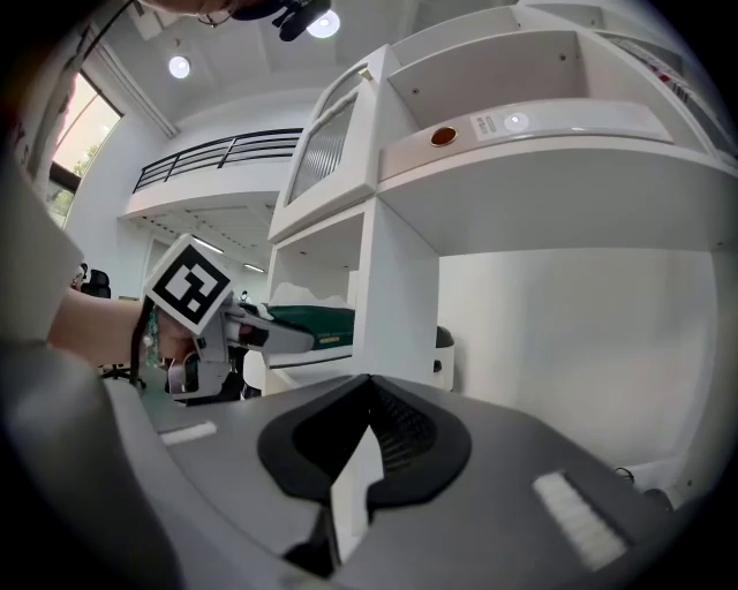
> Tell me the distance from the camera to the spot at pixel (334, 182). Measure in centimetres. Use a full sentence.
In camera coordinates, the spot at pixel (334, 182) has a depth of 21.0 centimetres.
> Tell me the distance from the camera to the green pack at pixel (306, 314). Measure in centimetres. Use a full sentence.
In camera coordinates, the green pack at pixel (306, 314) has a depth of 21.8 centimetres.
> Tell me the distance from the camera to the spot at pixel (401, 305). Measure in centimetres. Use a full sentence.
In camera coordinates, the spot at pixel (401, 305) has a depth of 22.0 centimetres.
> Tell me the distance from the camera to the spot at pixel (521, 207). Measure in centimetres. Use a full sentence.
In camera coordinates, the spot at pixel (521, 207) has a depth of 15.3 centimetres.
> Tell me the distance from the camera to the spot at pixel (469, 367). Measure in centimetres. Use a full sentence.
In camera coordinates, the spot at pixel (469, 367) has a depth of 92.2 centimetres.
